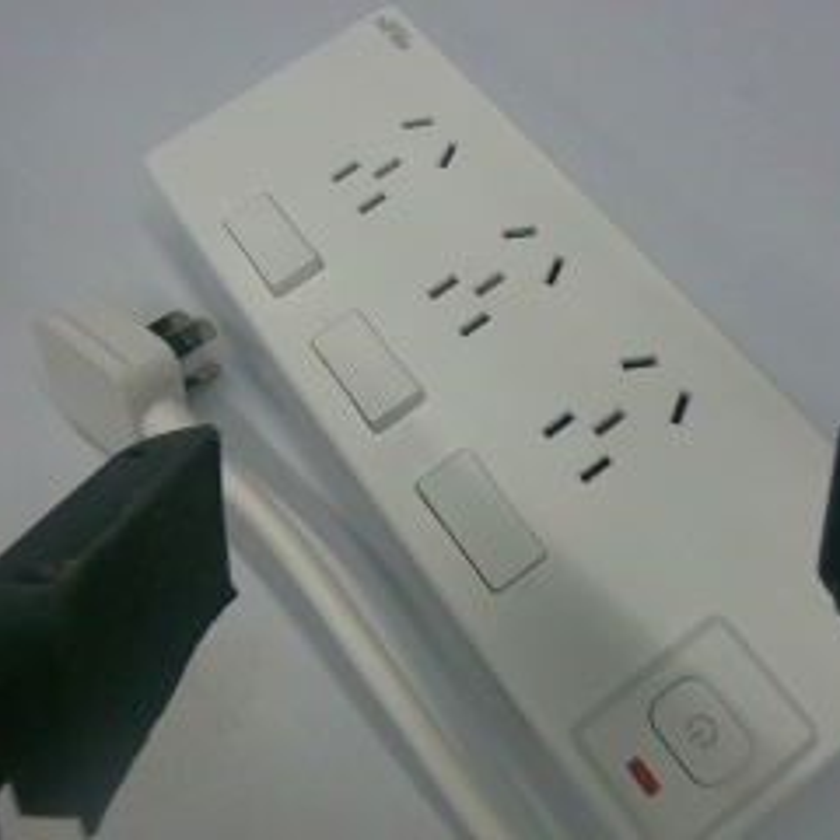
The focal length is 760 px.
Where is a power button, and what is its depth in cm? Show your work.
Location: (698, 729)
Edge pixels: (674, 751), (727, 711)
Span in pixels = √((727 - 674)² + (751 - 711)²) = 66 px
Real span ≈ 1.2 cm
Depth = focal length × real span / span in pixels = 760 × 1.2 / 66 = 13.8 cm
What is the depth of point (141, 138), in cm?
24.0
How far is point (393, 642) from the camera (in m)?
0.179
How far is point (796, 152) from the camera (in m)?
0.210
